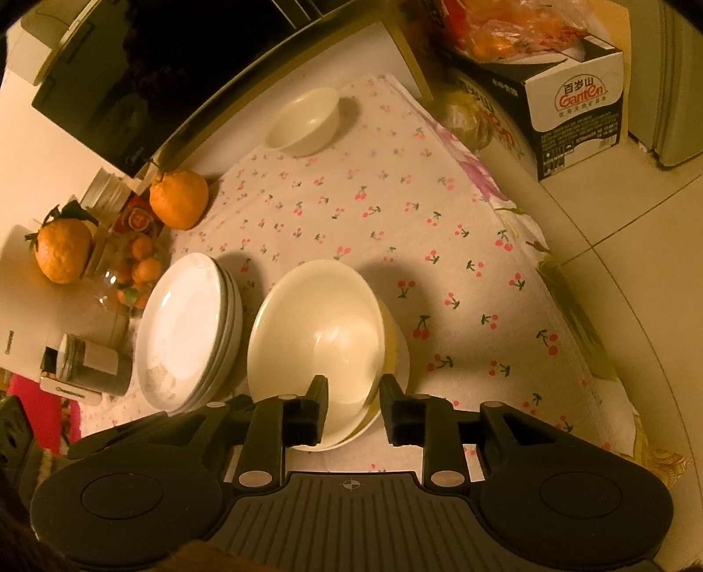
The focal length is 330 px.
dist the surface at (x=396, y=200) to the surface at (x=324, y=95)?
0.207 m

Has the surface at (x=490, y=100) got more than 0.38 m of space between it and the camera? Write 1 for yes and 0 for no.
1

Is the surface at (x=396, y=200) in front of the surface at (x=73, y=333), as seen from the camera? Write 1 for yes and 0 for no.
1

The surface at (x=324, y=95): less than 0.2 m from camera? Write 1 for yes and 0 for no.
0

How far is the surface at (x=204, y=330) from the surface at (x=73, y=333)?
0.287 m

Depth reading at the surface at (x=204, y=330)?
0.321 m

